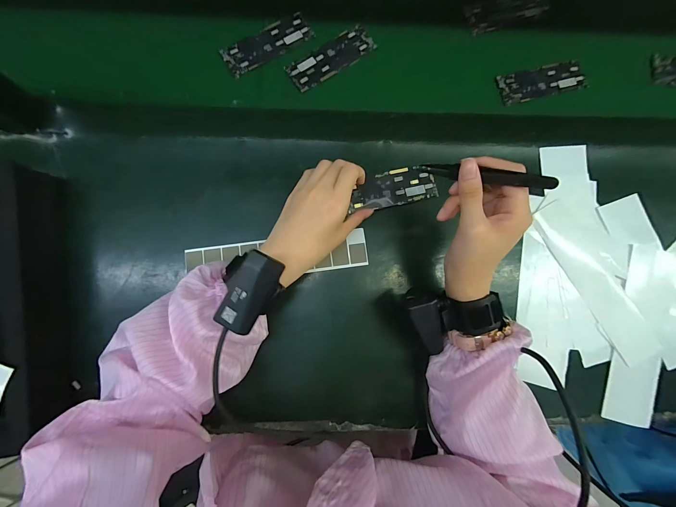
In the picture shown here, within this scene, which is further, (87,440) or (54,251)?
(54,251)

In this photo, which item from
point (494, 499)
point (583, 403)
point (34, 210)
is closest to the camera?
point (494, 499)

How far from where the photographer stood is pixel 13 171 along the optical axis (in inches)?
11.90

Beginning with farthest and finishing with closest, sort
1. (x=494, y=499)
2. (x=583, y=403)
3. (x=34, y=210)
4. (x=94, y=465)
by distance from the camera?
1. (x=583, y=403)
2. (x=34, y=210)
3. (x=494, y=499)
4. (x=94, y=465)

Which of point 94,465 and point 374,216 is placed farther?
point 374,216

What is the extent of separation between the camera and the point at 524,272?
36.7 cm

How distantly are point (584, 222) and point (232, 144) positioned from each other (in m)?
0.463

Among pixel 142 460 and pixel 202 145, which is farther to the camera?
pixel 202 145

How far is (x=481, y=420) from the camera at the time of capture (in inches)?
10.93

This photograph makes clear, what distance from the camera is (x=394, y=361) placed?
348 millimetres

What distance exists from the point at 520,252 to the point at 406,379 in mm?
215

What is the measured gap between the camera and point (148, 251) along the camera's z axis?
350 millimetres

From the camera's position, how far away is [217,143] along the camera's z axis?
362 mm

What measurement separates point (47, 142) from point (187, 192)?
0.176 m

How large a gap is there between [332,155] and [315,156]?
0.022m

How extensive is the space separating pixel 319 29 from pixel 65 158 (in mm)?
360

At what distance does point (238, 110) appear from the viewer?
14.75 inches

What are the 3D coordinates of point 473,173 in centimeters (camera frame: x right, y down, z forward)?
(11.3, -6.7, 24.4)

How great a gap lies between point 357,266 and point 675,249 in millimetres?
410

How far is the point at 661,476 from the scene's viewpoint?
0.474 metres

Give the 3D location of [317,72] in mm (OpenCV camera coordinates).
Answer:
(-27, -239, 385)

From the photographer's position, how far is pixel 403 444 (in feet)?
1.276

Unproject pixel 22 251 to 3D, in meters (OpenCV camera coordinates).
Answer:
(-0.324, -0.002, 0.299)
